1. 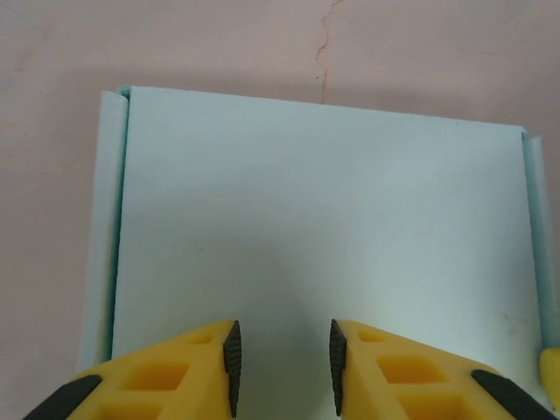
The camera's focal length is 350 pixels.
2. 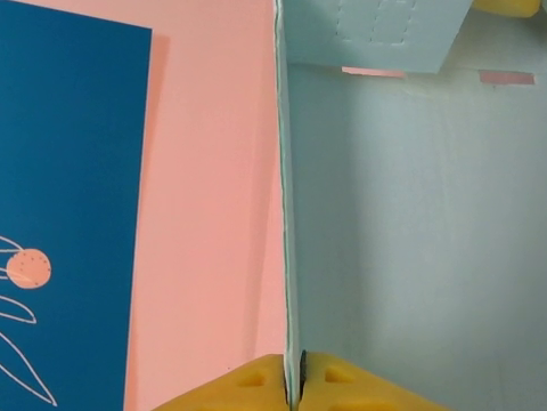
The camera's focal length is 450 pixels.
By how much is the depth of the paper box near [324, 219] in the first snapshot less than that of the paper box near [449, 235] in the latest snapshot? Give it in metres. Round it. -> 0.04 metres.
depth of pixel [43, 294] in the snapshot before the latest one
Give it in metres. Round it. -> About 0.12 metres.
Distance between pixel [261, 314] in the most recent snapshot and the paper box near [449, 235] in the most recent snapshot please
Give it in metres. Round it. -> About 0.33 metres.
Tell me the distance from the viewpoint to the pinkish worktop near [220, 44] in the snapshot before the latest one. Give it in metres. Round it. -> About 0.15 metres.
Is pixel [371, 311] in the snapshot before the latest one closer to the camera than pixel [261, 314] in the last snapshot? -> Yes.
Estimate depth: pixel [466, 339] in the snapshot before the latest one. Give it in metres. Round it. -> About 0.11 metres.
